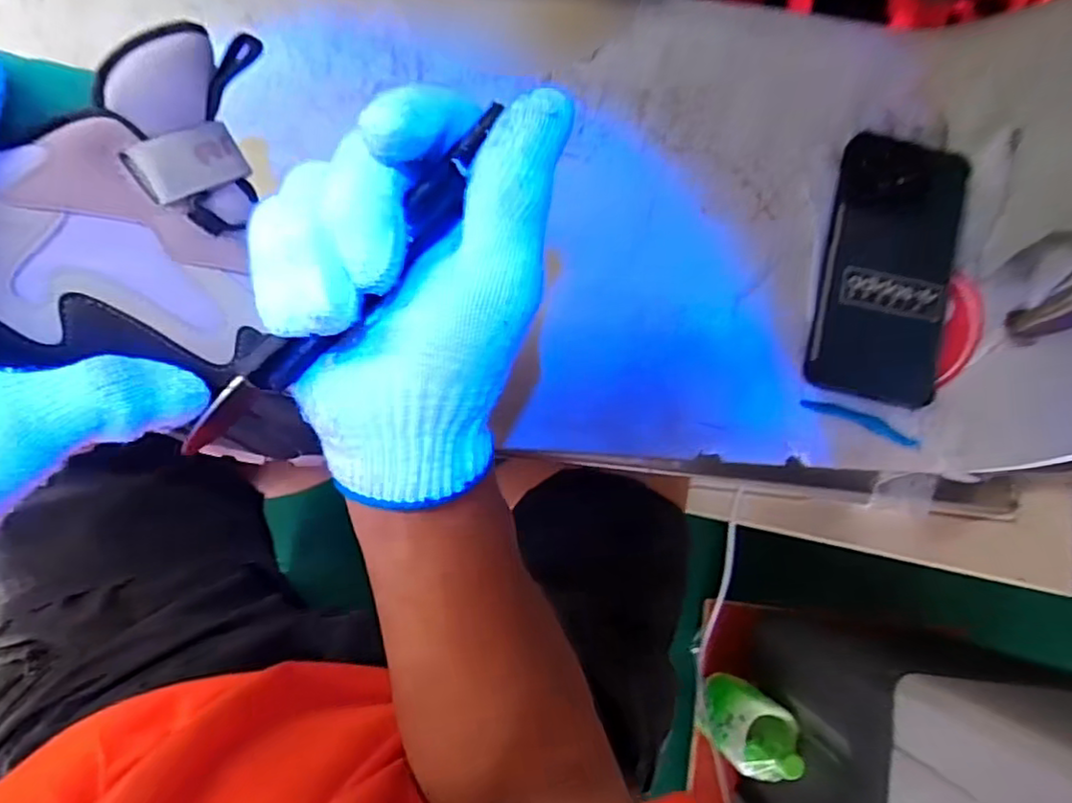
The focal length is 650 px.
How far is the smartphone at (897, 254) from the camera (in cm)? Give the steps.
Edge pixels: (909, 140), (864, 398)
True size parallel to the image plane ≈ 16.1 cm
Size in the image = √((909 - 864)² + (398 - 140)²) = 262 px
Distance from the camera = focal length · true size / size in the image = 650 · 16.1 / 262 = 39.9 cm
